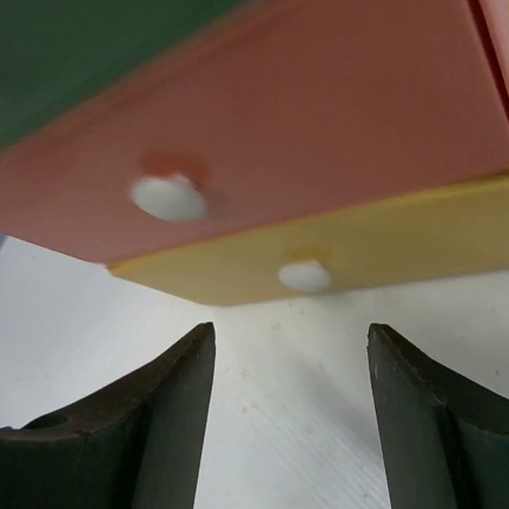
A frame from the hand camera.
Compared with the fingertips, the orange drawer at (302, 108) sits off to the side by 4 millimetres right.
In this image, the yellow drawer at (383, 231) sits on the gripper's right.
Projected onto the approach axis, the distance from the fingertips to the orange drawer at (302, 108) comes to 16 millimetres.
